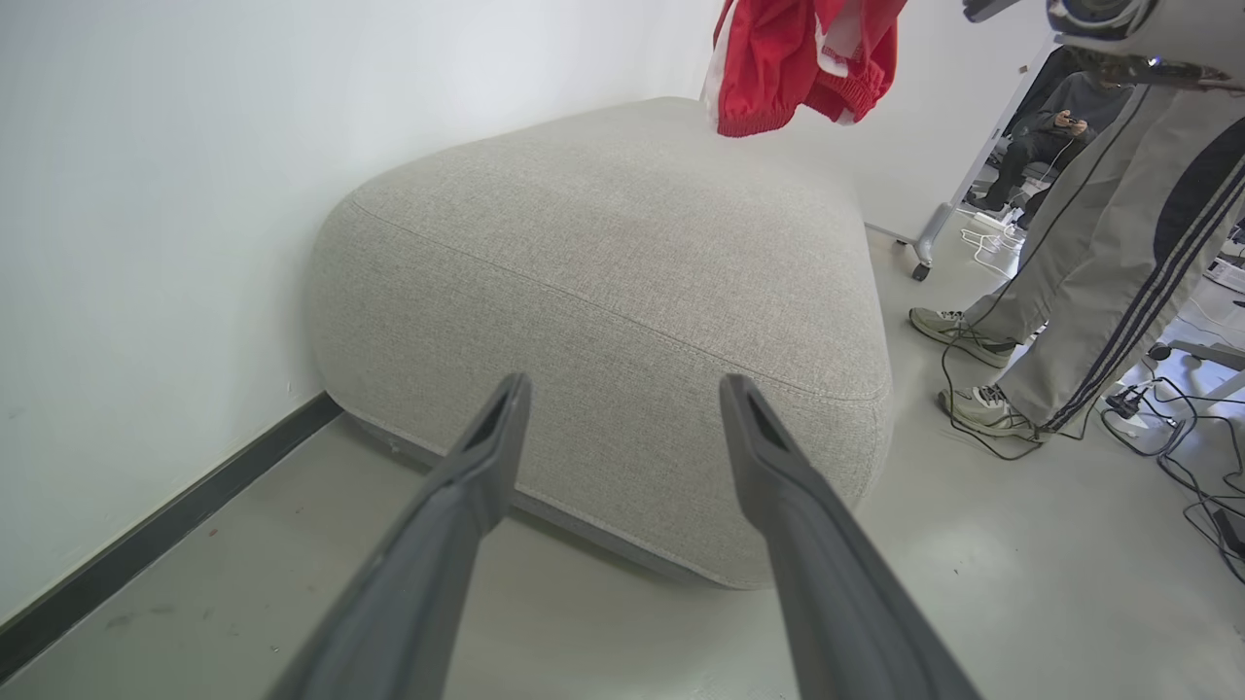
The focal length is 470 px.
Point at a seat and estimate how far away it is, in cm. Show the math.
Location: (623, 242)
Opposite edges: (364, 184), (892, 430)
Size in the image = √((892 - 364)² + (430 - 184)²) = 582 px
True size ≈ 51.3 cm
Depth = focal length · true size / size in the image = 470 · 51.3 / 582 = 41.4 cm
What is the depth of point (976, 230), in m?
2.548
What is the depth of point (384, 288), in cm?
39.4
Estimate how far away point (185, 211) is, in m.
0.339
